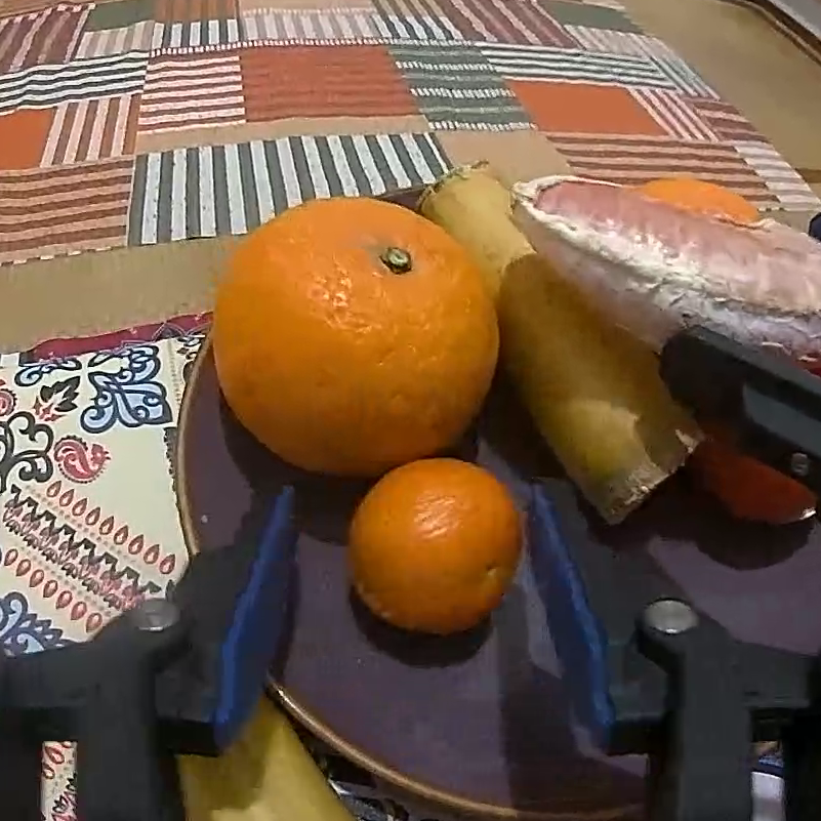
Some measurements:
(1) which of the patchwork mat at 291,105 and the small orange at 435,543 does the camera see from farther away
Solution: the patchwork mat
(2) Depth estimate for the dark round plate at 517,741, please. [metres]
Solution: 0.114 metres
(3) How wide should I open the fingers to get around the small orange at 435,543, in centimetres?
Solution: 3.6 centimetres
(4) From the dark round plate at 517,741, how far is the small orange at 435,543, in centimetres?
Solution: 5.1 centimetres
